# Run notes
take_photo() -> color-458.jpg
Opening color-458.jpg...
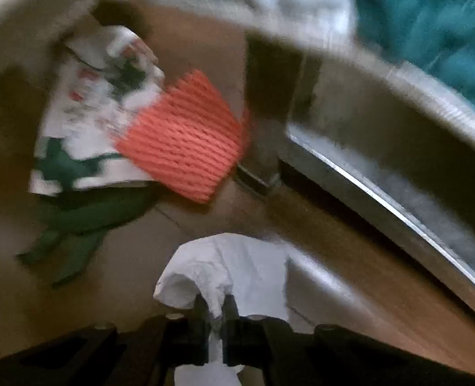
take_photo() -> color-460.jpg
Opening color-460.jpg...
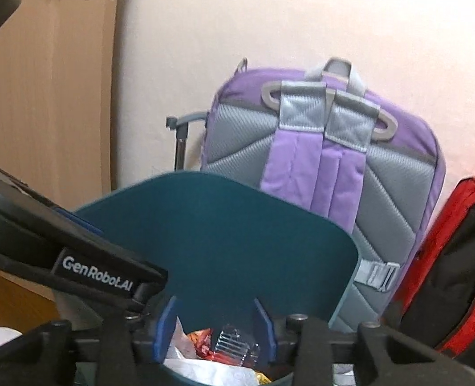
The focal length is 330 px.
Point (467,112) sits forty-two centimetres from the camera.
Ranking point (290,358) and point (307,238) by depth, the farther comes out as point (307,238).
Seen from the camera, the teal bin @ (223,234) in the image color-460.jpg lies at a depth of thirty-seven centimetres.
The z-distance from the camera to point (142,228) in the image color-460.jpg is thirty-four centimetres.
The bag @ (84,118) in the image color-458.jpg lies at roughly twenty-eight centimetres from the camera.
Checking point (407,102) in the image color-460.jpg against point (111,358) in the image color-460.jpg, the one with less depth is point (111,358) in the image color-460.jpg.
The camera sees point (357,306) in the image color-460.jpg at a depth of forty-two centimetres.
